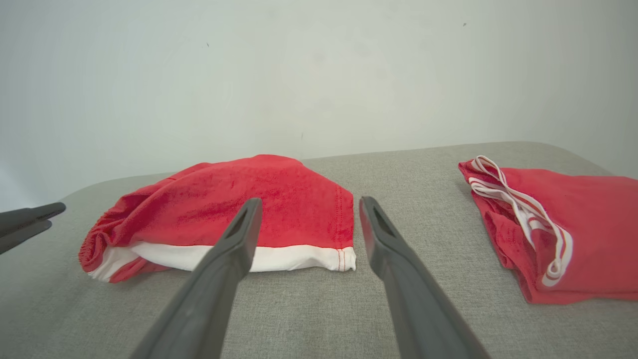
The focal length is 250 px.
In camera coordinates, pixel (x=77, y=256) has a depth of 0.300 m.
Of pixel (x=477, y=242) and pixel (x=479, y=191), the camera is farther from pixel (x=479, y=191).
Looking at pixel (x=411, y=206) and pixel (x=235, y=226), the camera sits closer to pixel (x=235, y=226).
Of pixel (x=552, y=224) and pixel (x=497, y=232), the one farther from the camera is pixel (x=497, y=232).
